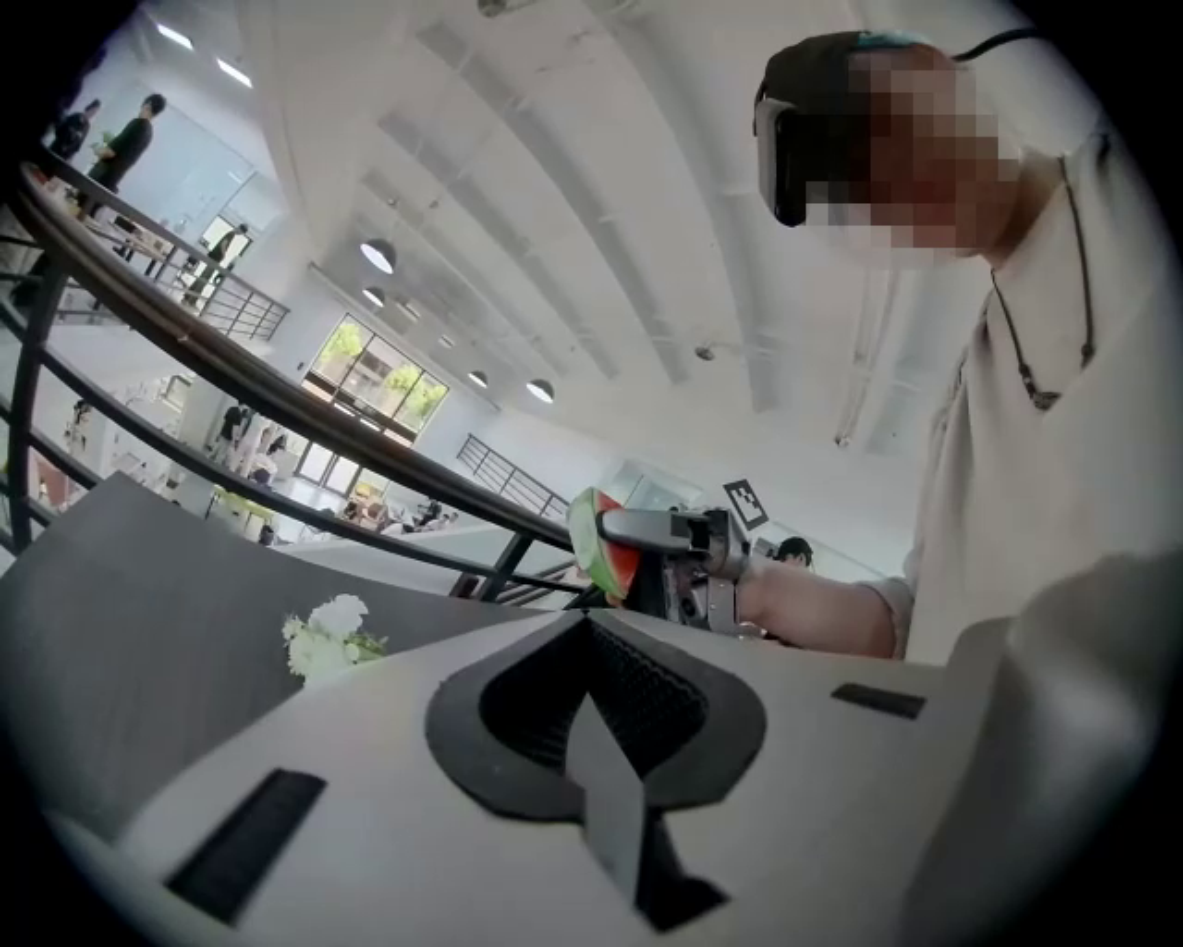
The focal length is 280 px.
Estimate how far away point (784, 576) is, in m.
0.253
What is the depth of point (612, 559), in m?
0.226
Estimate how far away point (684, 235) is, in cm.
177.9
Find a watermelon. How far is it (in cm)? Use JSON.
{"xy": [610, 563], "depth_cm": 22.5}
